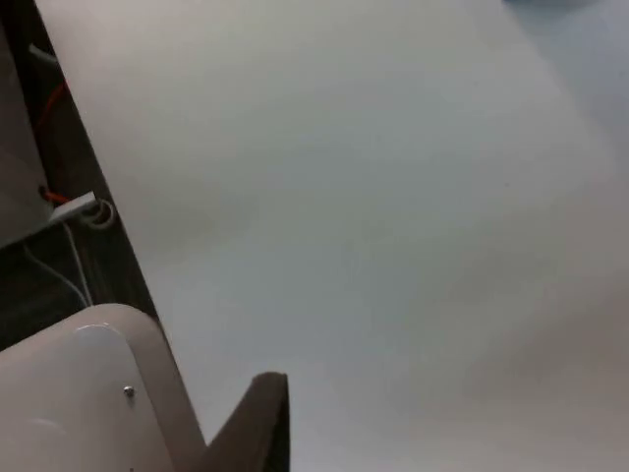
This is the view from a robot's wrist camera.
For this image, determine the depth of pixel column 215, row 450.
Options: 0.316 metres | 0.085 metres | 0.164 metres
0.085 metres

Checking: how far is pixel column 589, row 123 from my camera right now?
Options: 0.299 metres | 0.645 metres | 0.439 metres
0.299 metres

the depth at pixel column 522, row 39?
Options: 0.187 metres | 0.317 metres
0.317 metres

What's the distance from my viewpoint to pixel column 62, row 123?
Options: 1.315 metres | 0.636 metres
1.315 metres

